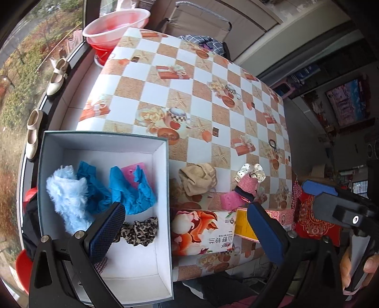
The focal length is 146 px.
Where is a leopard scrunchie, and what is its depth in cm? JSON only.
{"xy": [140, 229], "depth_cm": 21.0}
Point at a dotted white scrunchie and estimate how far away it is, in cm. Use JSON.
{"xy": [258, 173], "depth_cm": 36.2}
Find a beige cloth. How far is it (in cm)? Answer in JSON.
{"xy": [197, 178], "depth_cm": 28.1}
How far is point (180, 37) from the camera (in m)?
0.672
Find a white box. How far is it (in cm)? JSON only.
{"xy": [163, 180], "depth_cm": 22.0}
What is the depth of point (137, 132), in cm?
29.5
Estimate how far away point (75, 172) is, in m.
0.224
